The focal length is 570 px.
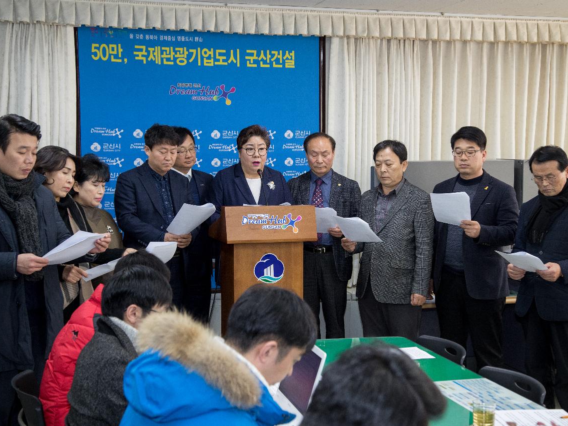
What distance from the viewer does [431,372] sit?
2.45 m

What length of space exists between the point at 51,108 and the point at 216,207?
224 cm

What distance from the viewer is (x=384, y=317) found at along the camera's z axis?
146 inches

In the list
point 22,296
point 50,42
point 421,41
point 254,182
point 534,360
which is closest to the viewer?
point 22,296

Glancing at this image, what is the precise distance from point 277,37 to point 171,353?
16.1ft

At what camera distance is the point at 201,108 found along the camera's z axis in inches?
218

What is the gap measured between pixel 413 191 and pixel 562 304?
1091 mm

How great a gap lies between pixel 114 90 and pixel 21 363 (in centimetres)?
329

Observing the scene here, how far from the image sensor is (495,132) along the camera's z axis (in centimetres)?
619

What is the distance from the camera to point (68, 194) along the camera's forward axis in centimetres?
341

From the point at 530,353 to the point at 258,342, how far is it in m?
2.52

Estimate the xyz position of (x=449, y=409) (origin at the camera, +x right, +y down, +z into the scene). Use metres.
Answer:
(0.59, 0.69, 2.03)

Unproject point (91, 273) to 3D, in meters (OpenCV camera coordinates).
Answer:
(-1.02, 0.32, 3.04)

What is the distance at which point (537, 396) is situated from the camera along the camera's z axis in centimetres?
221

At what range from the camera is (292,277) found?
3328 millimetres

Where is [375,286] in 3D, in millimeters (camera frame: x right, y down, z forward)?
(581, 467, 3657)

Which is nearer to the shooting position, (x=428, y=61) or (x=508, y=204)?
(x=508, y=204)

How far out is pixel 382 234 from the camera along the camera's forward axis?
366cm

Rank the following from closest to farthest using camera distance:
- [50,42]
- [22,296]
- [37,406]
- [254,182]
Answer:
[37,406]
[22,296]
[254,182]
[50,42]

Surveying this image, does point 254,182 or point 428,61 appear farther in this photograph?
point 428,61

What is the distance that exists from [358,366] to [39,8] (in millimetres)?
5037

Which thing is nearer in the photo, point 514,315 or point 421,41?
point 514,315

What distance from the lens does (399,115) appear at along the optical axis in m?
5.96
